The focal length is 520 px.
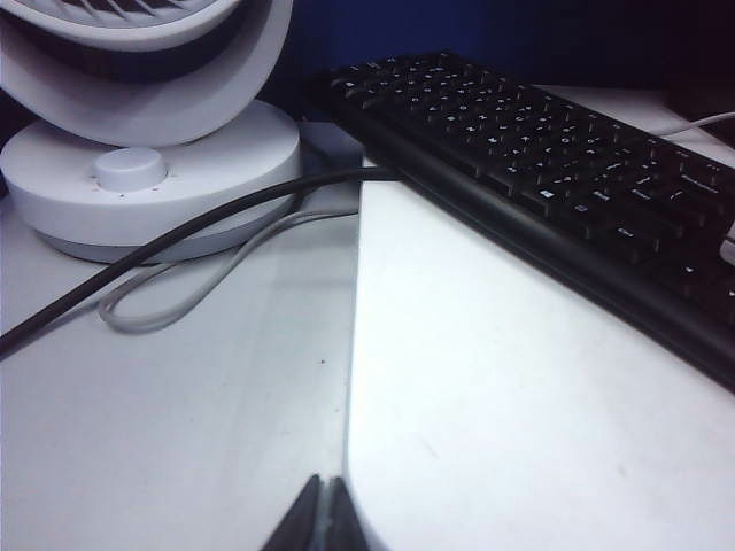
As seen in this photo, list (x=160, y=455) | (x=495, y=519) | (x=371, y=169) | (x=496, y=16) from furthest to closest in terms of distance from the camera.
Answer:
1. (x=496, y=16)
2. (x=371, y=169)
3. (x=160, y=455)
4. (x=495, y=519)

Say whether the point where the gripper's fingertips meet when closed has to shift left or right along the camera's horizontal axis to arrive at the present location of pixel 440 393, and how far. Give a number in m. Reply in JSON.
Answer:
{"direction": "right", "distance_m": 0.033}

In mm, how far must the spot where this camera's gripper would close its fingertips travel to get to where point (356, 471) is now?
73

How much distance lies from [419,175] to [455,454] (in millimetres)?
179

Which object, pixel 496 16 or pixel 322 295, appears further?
pixel 496 16

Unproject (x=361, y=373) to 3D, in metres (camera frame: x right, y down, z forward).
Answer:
(-0.006, 0.037, 0.197)

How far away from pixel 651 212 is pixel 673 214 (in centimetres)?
1.1

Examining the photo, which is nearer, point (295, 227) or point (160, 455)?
point (160, 455)

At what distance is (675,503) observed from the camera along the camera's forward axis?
160 millimetres

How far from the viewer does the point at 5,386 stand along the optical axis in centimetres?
26.1

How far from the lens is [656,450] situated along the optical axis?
6.90 inches

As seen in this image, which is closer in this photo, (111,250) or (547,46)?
(111,250)

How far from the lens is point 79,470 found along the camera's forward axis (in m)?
0.23

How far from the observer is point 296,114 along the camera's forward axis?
53.3cm

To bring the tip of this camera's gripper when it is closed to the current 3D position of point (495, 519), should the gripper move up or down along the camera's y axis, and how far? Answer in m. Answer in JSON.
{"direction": "down", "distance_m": 0.034}

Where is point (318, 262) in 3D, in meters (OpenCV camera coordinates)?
(-0.039, -0.009, 0.354)

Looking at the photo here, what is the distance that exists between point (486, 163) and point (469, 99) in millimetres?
92

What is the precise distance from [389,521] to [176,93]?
314 mm

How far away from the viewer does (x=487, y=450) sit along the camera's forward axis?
173 mm

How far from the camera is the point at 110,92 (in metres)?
0.35

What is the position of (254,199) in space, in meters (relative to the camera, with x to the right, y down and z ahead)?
(-0.075, -0.048, 0.322)

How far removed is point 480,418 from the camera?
0.598ft

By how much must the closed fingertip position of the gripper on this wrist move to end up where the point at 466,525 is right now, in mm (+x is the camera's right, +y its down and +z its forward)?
(36, 35, 58)

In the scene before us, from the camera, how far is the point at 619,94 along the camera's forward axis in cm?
48.2

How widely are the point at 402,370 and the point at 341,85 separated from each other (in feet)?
0.82

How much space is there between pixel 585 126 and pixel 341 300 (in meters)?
0.19

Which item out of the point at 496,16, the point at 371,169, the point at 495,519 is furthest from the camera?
the point at 496,16
